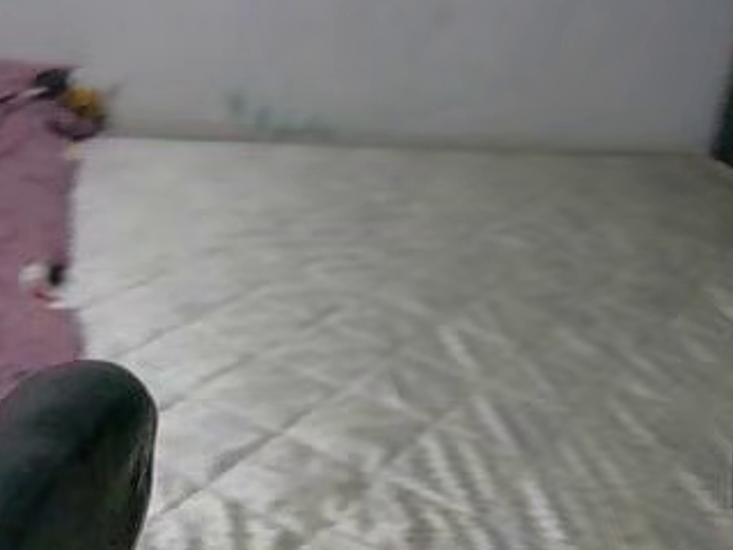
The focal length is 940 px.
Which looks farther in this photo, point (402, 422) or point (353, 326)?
point (353, 326)

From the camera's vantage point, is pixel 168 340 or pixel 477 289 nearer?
pixel 168 340

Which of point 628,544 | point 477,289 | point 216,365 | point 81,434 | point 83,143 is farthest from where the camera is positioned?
point 83,143

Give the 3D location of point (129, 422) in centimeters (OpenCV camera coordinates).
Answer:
(-2.4, 1.5, 9.4)

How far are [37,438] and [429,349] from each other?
2.769 feet

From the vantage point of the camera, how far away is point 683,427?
0.841m

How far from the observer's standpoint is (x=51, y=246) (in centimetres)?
99.7

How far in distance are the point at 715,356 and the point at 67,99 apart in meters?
0.909

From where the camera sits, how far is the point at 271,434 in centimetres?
76.1

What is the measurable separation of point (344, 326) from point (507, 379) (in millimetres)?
173

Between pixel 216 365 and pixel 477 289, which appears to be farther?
pixel 477 289

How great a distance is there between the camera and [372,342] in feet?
3.009

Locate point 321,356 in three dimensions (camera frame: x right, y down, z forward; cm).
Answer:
(-4.3, 7.8, 87.9)

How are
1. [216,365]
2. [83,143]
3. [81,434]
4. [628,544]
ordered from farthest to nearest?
[83,143] → [216,365] → [628,544] → [81,434]

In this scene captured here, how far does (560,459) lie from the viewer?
76.9cm

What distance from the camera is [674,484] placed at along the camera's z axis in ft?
2.483

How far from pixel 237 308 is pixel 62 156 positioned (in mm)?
436

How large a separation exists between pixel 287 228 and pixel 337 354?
30.2 centimetres

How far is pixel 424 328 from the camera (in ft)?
3.130

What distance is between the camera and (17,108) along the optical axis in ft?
4.182

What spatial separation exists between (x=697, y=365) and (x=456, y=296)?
0.868 feet

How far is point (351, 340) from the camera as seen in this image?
0.913 m

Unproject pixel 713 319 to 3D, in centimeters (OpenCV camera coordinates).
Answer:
(39.5, 5.2, 105.2)
